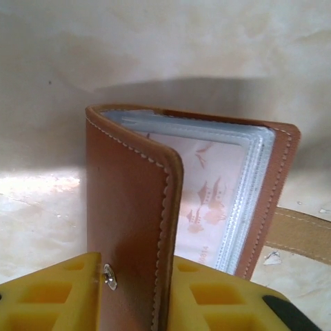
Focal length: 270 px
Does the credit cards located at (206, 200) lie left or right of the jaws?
Right
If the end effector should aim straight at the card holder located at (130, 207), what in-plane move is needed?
0.0 inches to the left, 1.1 inches up
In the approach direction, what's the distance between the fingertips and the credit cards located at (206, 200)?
1.6 inches
